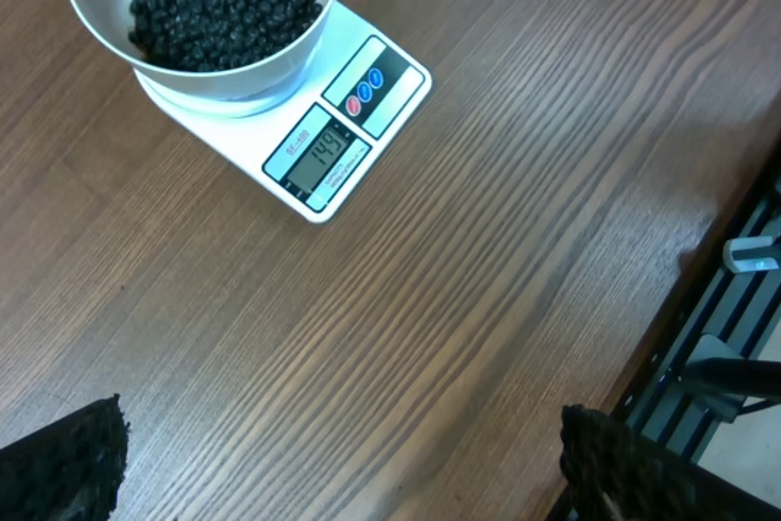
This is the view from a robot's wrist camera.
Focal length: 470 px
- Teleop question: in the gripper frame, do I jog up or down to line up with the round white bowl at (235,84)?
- up
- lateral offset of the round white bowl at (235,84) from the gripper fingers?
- left 7.1 cm
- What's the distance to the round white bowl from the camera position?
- 28.0 cm
